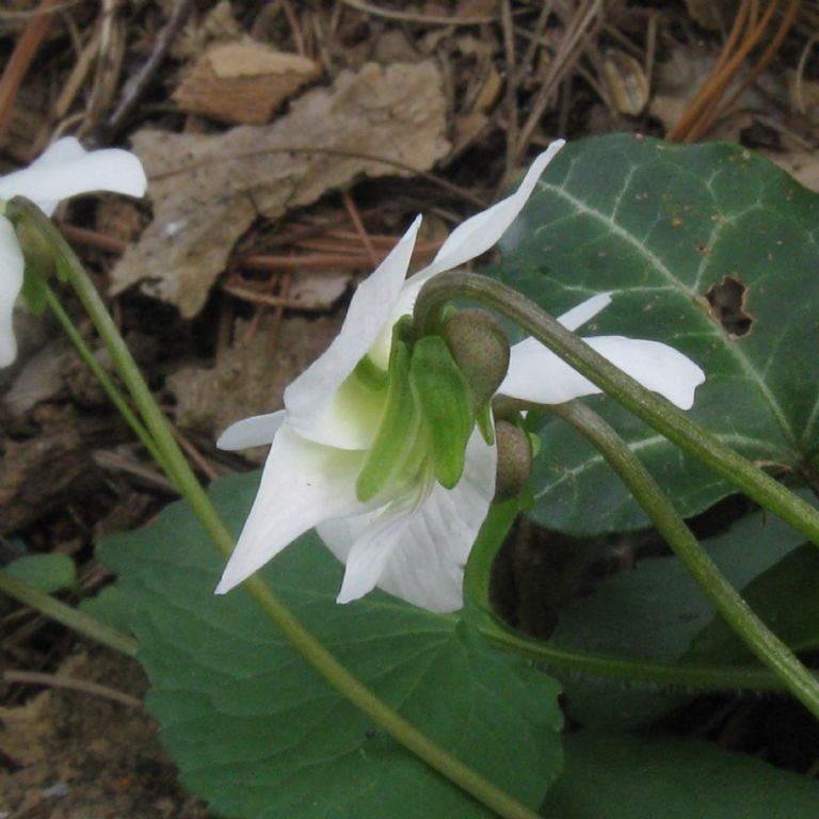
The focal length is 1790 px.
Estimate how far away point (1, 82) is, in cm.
18.9
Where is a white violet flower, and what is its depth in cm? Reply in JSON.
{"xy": [351, 421], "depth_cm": 10.9}
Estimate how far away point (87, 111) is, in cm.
18.8
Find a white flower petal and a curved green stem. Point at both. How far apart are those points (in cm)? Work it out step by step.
White flower petal: at (346, 356), depth ≈ 10.1 cm
Curved green stem: at (686, 670), depth ≈ 13.9 cm
Difference in the image plane ≈ 3.2 cm
Depth difference = 13.9 - 10.1 = 3.8 cm
Straight-line distance = √(difference in the image plane² + depth difference²) = √(3.2² + 3.8²) = 5.0 cm
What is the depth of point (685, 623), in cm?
15.1
